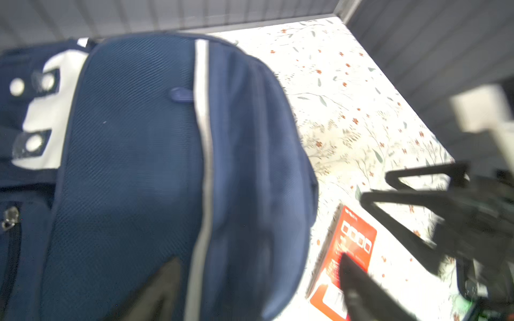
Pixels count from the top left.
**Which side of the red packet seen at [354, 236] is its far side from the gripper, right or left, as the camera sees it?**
Right

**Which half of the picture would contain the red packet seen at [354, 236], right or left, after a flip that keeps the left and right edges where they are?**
Right

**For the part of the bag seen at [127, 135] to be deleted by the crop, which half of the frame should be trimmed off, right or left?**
Left

